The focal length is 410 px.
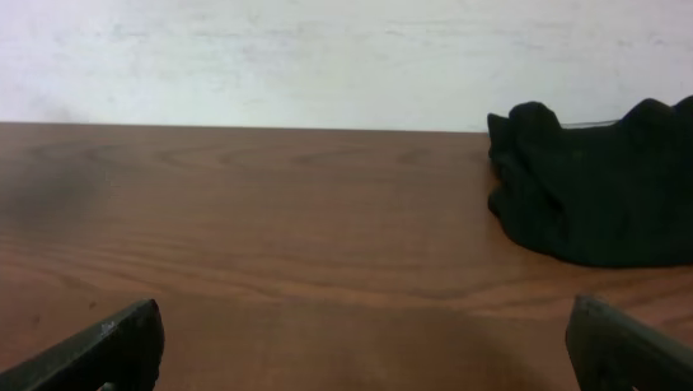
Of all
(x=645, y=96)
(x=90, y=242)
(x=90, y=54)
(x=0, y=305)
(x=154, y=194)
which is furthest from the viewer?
(x=90, y=54)

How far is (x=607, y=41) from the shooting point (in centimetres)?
50.7

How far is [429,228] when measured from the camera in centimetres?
40.7

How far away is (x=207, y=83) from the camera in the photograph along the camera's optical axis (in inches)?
24.43

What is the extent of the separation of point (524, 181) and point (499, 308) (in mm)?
144

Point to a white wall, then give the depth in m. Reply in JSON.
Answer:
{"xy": [338, 31], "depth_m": 0.554}

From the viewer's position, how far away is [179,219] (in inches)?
17.26

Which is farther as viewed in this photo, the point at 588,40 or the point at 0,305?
the point at 588,40

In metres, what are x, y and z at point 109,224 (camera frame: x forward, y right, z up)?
(0.434, -0.244, -0.030)

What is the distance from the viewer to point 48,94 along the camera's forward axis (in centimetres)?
67.3

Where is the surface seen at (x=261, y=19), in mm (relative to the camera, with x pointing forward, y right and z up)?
(562, -117, 241)

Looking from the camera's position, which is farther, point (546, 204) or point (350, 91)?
point (350, 91)

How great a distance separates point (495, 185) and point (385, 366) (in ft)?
0.891

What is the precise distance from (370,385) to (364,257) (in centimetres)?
12.5

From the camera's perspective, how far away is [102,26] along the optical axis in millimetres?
600

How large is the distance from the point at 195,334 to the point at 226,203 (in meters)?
0.179

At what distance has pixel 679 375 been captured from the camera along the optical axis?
63 millimetres

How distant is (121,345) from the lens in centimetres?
8.5
